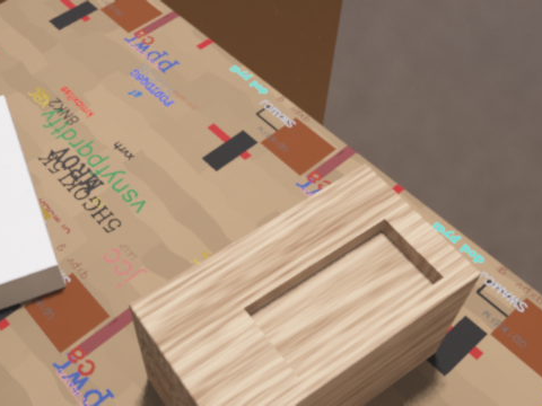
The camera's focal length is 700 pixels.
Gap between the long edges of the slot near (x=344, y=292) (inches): 1.3 inches
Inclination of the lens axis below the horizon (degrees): 54 degrees
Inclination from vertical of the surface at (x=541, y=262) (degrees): 0 degrees
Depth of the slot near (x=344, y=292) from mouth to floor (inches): 0.3 inches
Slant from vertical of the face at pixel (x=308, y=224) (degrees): 90 degrees
